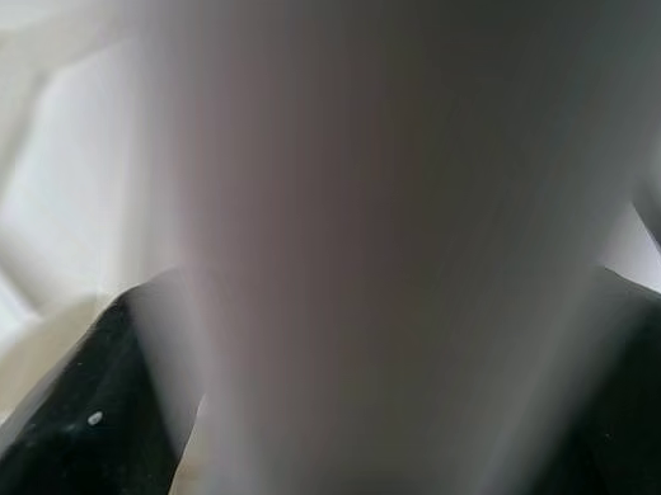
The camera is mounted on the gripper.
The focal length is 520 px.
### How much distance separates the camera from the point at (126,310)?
7.4 cm

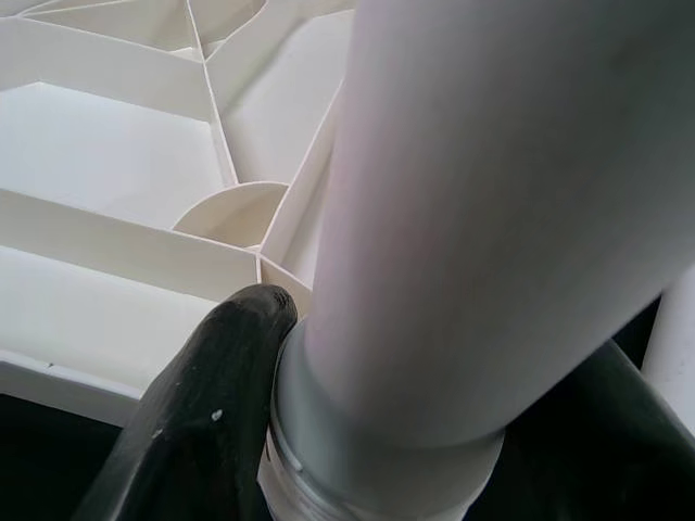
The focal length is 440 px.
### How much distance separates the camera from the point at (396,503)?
6.5 cm

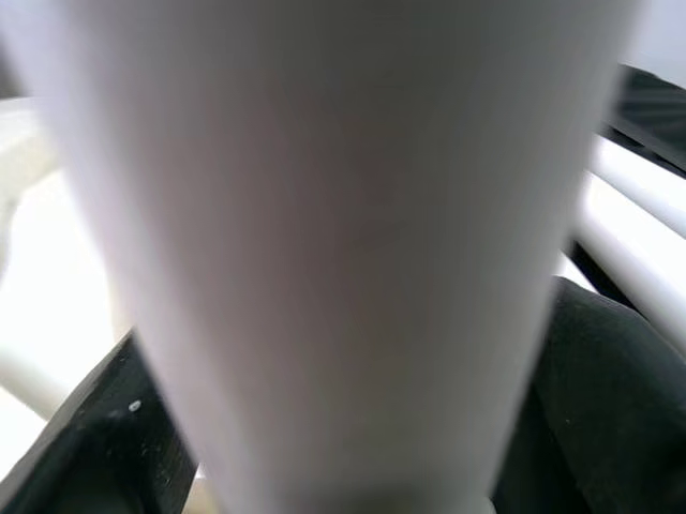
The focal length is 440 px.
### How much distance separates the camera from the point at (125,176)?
6.3 cm

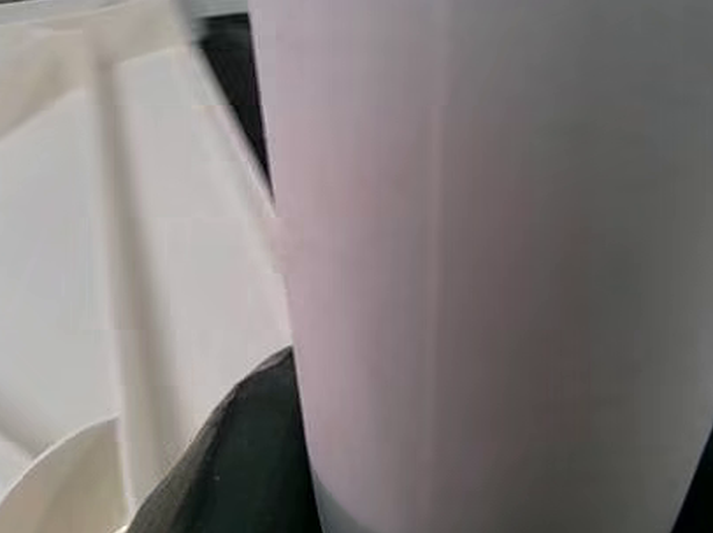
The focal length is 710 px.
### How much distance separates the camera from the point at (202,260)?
20.8 cm

